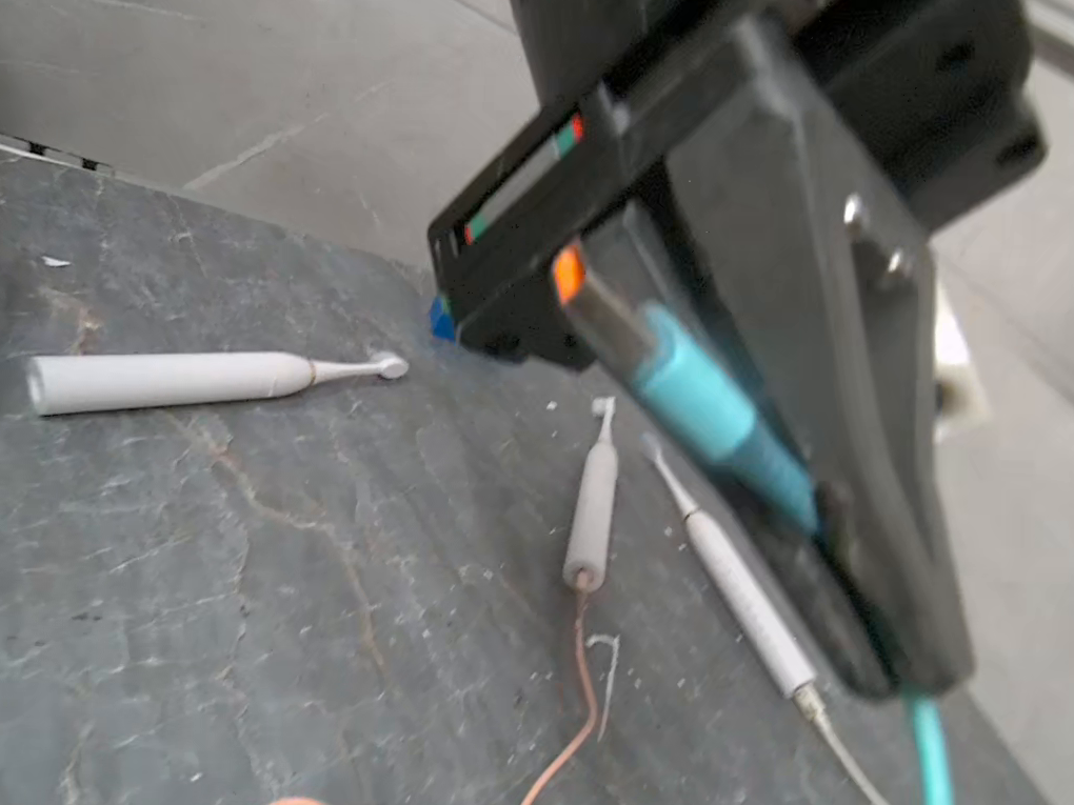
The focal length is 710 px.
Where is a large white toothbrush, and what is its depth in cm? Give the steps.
Position in the image: (177, 382)
Opposite edges: (29, 386), (401, 377)
Span in the image = √((401 − 29)² + (386 − 377)²) = 372 px
True span ≈ 20.2 cm
Distance from the camera = focal length × true span ÷ span in the image = 710 × 20.2 ÷ 372 = 38.6 cm
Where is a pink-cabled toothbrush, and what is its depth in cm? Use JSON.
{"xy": [593, 508], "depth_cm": 45.5}
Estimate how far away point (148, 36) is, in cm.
49.4
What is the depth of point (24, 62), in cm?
47.8
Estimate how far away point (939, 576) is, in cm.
10.1
